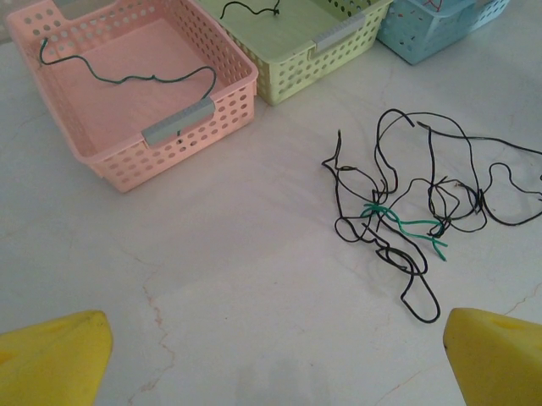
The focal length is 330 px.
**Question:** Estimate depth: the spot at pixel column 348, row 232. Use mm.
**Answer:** Somewhere near 364 mm.

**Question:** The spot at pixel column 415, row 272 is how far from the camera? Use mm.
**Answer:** It's 337 mm away.

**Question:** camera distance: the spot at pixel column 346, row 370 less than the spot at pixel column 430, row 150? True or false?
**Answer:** True

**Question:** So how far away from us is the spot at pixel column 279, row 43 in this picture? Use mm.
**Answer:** Around 497 mm.

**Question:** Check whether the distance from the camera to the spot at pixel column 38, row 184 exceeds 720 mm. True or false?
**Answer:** False

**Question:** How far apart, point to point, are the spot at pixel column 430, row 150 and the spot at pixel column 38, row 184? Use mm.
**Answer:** Roughly 483 mm.

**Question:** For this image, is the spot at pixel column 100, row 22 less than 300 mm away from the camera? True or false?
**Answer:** False

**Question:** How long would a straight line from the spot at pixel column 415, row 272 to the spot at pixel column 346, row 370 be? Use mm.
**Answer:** Approximately 118 mm.

